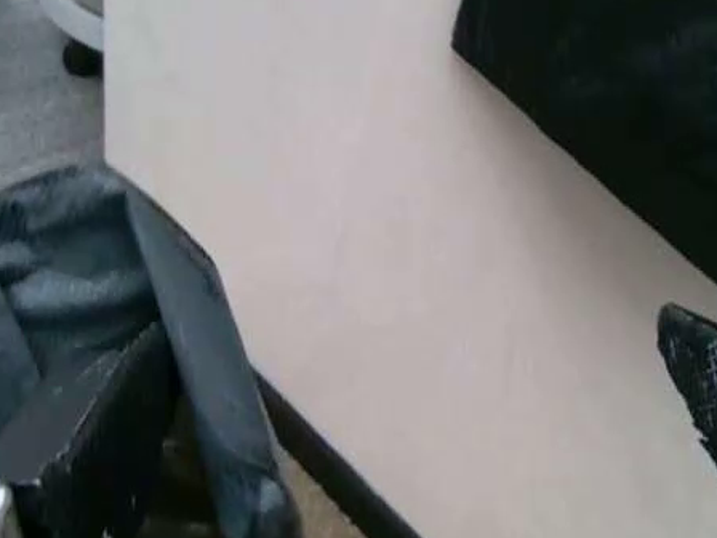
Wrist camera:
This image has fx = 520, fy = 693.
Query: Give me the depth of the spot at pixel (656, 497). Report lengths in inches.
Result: Roughly 15.0 in.
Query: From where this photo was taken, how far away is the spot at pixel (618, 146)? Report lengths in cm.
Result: I'd say 29.2 cm.
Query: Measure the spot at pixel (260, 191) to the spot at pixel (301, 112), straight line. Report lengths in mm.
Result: Just about 89 mm.
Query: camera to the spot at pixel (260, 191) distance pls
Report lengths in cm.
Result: 53.2 cm, roughly.
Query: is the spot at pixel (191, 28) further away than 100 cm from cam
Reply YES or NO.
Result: NO
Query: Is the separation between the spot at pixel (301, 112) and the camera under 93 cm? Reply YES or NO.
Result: YES
